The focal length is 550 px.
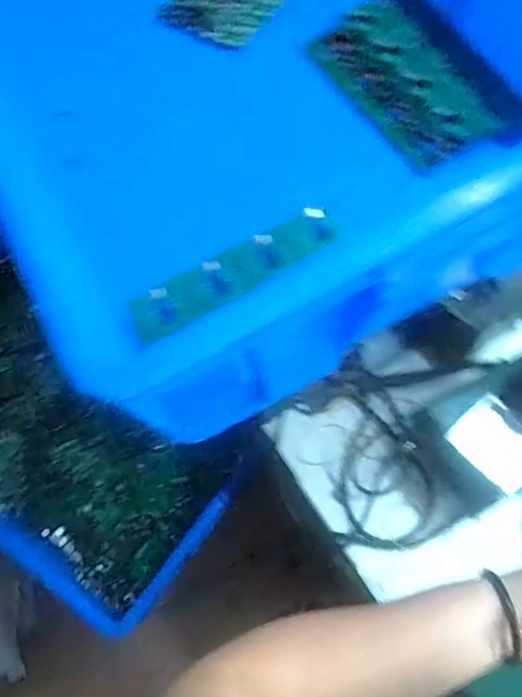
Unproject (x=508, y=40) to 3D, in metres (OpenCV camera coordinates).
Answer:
(0.216, -0.269, 0.480)

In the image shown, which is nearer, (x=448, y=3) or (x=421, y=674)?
(x=421, y=674)

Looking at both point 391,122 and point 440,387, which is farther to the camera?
point 440,387

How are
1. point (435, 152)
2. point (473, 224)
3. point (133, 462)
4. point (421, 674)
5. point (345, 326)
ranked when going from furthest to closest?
point (133, 462) → point (345, 326) → point (473, 224) → point (435, 152) → point (421, 674)

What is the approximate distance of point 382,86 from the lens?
50.2 cm

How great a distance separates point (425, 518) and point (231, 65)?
0.52 metres

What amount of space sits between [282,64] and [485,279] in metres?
0.30

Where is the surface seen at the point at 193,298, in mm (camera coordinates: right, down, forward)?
(-55, -41, 444)

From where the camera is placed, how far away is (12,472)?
87.7 cm

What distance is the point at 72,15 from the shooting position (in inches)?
20.53

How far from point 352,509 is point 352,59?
1.484ft

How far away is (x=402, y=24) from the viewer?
1.663ft

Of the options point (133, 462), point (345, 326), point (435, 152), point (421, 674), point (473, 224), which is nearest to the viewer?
point (421, 674)

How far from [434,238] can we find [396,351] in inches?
6.48

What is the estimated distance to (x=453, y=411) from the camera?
0.55 m

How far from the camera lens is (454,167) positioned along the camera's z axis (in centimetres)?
48.3

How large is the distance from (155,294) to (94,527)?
54.2 cm

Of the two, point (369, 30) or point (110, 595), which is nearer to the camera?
point (369, 30)

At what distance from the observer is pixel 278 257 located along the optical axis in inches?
17.94

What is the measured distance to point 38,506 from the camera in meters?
0.87

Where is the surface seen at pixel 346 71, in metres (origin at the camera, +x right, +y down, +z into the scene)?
(0.080, -0.261, 0.518)

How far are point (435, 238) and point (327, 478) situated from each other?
280 millimetres

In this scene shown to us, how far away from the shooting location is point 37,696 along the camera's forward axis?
1076 mm
